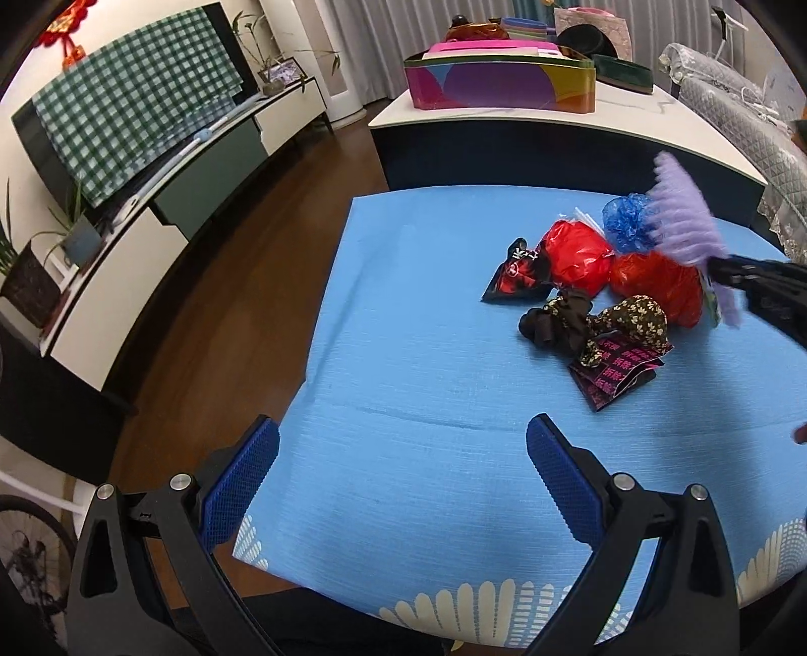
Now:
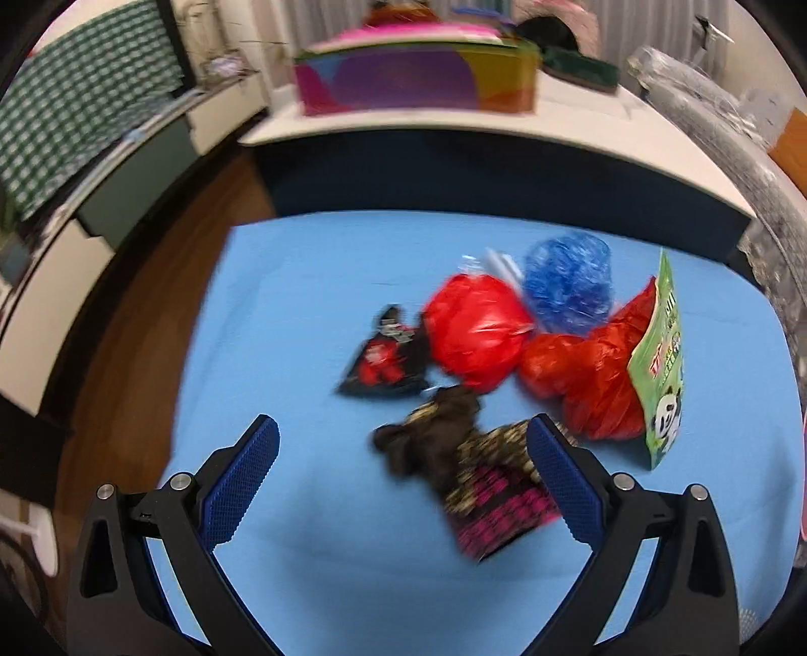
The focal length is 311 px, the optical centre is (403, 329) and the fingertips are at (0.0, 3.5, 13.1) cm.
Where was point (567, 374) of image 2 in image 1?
[644, 279]
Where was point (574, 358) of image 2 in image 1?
[648, 267]
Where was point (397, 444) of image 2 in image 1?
[543, 320]
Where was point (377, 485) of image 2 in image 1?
[523, 362]
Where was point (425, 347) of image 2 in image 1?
[547, 265]
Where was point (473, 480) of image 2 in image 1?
[596, 345]
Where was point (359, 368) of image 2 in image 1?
[502, 280]
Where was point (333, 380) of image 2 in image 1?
[481, 292]
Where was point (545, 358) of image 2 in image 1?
[629, 268]
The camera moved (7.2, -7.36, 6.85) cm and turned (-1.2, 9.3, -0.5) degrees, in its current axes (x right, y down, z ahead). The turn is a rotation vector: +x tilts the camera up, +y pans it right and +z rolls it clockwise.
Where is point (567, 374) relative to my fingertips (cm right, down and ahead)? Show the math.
In image 1: (644, 279)
Lens distortion: too large to triangulate
Depth by eye ≈ 15.6 cm
Right of the camera ≈ 9.2 cm
Down from the camera ≈ 2.5 cm
Offset = (right, down, depth) - fingertips = (9.2, 2.5, 15.6) - (0.0, 3.5, 13.1) = (9.2, -1.0, 2.5) cm
If I closed now, would that point be between the fingertips? no
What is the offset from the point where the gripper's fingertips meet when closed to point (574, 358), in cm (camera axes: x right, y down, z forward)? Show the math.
In image 1: (648, 267)
Lens distortion: too large to triangulate
Depth by eye ≈ 15.2 cm
Right of the camera ≈ 9.4 cm
Down from the camera ≈ 1.6 cm
Offset = (right, down, depth) - fingertips = (9.4, 1.6, 15.2) - (0.0, 3.5, 13.1) = (9.4, -1.9, 2.1) cm
If I closed now, would that point be between the fingertips? no
